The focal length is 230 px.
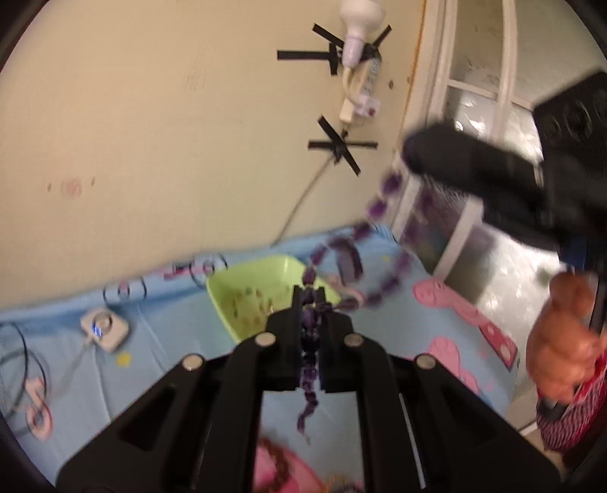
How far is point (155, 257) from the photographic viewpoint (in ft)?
1.08

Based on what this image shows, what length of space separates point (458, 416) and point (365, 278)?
0.46 metres

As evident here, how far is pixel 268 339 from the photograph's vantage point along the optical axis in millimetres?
77

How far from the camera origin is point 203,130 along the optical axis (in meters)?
0.28

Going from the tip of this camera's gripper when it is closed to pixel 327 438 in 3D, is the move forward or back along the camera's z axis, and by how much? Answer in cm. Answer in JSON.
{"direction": "forward", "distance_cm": 7.5}

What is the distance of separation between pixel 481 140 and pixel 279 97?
1.189 ft

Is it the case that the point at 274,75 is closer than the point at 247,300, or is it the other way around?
the point at 274,75

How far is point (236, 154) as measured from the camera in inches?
13.46

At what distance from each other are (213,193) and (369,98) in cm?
32.5

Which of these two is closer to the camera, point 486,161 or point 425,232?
point 486,161

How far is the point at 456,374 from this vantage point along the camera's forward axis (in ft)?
0.96

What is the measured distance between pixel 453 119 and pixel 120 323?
88.2 cm

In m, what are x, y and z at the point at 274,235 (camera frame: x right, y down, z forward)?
(-0.066, -0.015, 0.484)

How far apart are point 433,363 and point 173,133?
35.3 cm

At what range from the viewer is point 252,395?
0.172 ft

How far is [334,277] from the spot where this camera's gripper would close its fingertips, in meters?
0.36

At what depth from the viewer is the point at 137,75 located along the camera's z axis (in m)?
0.18

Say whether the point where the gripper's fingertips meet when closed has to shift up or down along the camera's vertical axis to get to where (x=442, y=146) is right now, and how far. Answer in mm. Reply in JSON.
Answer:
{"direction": "up", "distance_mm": 61}

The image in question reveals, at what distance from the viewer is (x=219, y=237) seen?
40.2 cm

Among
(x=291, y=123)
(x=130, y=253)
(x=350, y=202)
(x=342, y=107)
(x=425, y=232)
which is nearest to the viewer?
(x=130, y=253)

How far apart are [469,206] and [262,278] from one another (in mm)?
536

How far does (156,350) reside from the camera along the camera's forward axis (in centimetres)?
25.4

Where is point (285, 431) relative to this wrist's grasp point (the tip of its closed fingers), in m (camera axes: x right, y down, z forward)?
(-0.023, 0.187, 0.077)

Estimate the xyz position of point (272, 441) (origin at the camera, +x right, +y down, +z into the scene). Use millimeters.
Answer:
(-39, 227, 193)

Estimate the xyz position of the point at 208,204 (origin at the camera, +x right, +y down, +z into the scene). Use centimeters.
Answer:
(-15.8, -6.2, 35.6)

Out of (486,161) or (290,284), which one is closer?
(486,161)

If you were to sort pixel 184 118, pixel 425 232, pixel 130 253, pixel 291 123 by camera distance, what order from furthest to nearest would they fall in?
pixel 425 232, pixel 291 123, pixel 130 253, pixel 184 118
